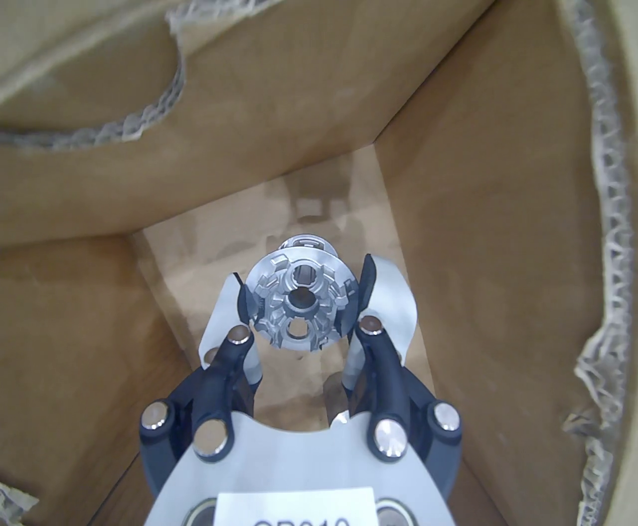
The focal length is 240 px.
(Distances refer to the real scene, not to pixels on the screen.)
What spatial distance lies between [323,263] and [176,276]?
15.7 centimetres

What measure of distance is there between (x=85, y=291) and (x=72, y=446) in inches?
3.49

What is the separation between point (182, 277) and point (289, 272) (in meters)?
0.141

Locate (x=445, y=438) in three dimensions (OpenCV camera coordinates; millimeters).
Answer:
(35, 48, 65)

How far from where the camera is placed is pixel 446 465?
0.062m

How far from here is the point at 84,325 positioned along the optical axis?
0.471ft

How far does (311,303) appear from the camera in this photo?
0.393 feet

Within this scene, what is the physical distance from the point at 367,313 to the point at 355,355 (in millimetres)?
16

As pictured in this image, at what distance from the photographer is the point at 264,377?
9.00 inches

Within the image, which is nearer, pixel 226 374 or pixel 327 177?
pixel 226 374

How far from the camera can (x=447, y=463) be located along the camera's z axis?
0.203ft

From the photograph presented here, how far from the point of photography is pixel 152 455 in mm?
62

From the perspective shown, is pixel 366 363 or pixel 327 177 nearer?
pixel 366 363

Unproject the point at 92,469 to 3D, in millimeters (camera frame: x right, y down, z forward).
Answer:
(-122, 111, 118)

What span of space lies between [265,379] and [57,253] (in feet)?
0.609

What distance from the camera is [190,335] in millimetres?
219

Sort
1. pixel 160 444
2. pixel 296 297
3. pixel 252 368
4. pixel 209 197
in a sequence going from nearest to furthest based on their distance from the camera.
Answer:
pixel 160 444
pixel 252 368
pixel 296 297
pixel 209 197

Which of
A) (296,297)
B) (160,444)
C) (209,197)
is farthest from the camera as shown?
(209,197)

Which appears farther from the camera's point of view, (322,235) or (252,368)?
(322,235)

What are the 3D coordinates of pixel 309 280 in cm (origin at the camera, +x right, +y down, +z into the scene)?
(-0.4, 0.9, 11.7)

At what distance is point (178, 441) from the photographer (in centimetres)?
6.6

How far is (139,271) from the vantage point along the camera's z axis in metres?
0.203

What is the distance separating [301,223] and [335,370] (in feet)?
0.463
